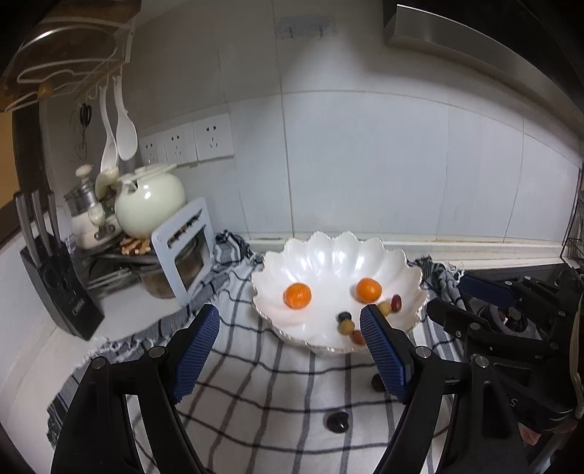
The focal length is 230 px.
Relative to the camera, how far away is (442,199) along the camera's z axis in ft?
1.31

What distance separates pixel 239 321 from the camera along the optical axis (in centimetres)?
36.8

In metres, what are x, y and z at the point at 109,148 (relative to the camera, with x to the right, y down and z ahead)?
(-0.381, -0.210, 0.325)

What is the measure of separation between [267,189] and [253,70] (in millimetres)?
255

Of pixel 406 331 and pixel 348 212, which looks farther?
pixel 348 212

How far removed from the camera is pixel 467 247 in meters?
0.43

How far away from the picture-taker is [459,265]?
1.393ft

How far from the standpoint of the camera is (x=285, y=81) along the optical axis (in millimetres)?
332

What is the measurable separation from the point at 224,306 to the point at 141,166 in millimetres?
412

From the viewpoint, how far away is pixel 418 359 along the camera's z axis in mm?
68

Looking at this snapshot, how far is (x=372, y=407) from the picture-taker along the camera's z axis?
216 millimetres

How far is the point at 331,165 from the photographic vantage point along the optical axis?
41.0 centimetres

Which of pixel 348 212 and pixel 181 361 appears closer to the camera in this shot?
pixel 181 361

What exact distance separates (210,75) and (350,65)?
0.896ft

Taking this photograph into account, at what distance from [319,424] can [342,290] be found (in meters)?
0.24

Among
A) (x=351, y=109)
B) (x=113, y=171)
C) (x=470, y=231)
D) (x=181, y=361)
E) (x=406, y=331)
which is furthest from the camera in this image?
(x=470, y=231)

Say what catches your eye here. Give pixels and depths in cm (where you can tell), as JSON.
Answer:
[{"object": "cream teapot", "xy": [149, 204], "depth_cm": 34.2}, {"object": "dark fruit", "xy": [338, 422], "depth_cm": 19.3}, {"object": "white scalloped bowl", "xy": [328, 255], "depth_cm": 45.7}, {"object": "knife block", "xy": [60, 277]}, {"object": "checked cloth", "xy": [255, 383], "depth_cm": 26.3}, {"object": "white rack", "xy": [182, 251]}]

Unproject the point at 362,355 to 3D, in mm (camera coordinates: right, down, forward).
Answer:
(106, 158, 289)
